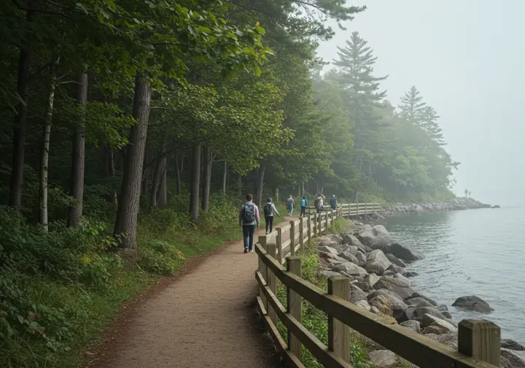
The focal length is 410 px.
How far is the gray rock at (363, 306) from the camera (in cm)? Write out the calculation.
Opposite edges: (354, 302), (370, 310)
Actual size ≈ 40.9 cm
Apparent size = √((370 - 354)² + (310 - 302)²) = 18 px
Depth = focal length × actual size / apparent size = 410 × 40.9 / 18 = 931.6 cm
